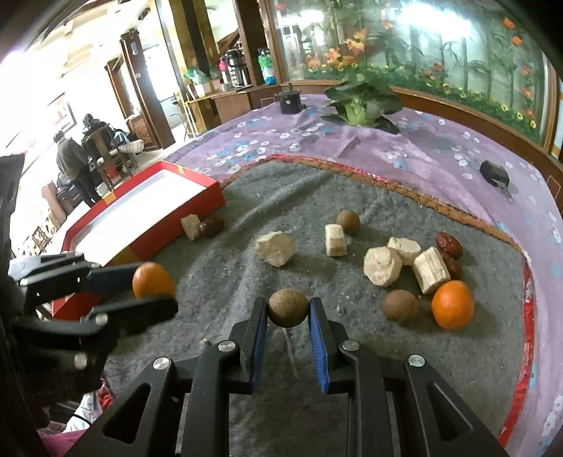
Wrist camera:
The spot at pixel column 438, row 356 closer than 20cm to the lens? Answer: yes
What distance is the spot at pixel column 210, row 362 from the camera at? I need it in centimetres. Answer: Depth: 6.7cm.
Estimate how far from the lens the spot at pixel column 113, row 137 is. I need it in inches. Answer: I'd estimate 79.6in.
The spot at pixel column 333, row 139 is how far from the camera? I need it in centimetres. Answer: About 34.2cm.
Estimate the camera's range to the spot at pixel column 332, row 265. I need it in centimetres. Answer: Roughly 17.6cm.
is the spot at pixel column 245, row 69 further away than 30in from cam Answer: yes
